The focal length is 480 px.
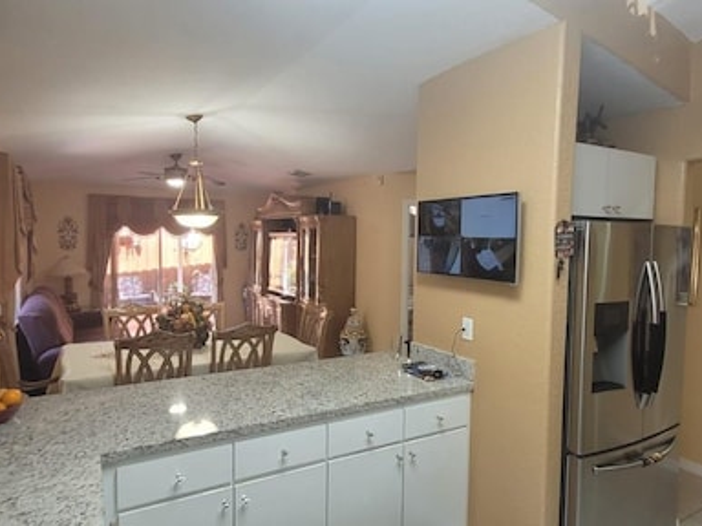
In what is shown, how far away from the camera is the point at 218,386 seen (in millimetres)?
2174

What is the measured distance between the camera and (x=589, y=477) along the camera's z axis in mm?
2135

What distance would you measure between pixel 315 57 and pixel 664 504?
9.55 ft

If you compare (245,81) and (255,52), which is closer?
(255,52)

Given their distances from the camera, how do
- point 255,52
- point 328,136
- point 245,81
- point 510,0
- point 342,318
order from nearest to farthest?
point 510,0, point 255,52, point 245,81, point 328,136, point 342,318

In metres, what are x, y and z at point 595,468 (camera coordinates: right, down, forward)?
(1.07, 0.91, 2.15)

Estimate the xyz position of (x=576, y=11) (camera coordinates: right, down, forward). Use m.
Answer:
(0.89, -1.00, 1.93)

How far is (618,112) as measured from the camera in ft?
9.55

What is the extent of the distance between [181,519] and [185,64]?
1.96 meters

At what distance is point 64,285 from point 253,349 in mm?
4102

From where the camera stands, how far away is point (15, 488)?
1.25 meters

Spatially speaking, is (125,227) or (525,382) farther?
(125,227)

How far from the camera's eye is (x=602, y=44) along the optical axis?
2104 mm

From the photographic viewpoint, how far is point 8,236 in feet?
8.80

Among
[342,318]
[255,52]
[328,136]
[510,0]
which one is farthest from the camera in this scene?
[342,318]

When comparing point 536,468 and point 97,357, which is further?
point 97,357

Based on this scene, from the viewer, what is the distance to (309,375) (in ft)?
7.76

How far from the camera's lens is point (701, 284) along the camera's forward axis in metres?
3.35

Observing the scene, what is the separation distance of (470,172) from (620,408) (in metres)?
1.29

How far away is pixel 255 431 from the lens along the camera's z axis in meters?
1.75

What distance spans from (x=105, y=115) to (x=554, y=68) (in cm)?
266

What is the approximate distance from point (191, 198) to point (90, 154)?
244 cm

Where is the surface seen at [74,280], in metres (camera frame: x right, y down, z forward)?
(-3.53, 0.22, 5.94)
